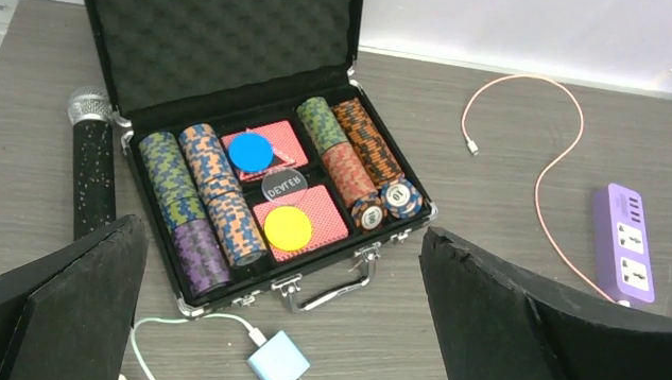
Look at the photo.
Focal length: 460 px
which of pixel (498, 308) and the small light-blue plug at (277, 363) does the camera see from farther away small light-blue plug at (277, 363)
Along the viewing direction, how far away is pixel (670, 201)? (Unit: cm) 70.8
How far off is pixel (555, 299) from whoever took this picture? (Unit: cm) 8.9
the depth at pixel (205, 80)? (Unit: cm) 49.6
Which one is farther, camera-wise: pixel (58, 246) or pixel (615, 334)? pixel (58, 246)
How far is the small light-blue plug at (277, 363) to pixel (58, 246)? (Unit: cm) 23.9
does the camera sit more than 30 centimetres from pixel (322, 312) Yes
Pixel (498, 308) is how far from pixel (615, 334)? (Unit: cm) 3.4
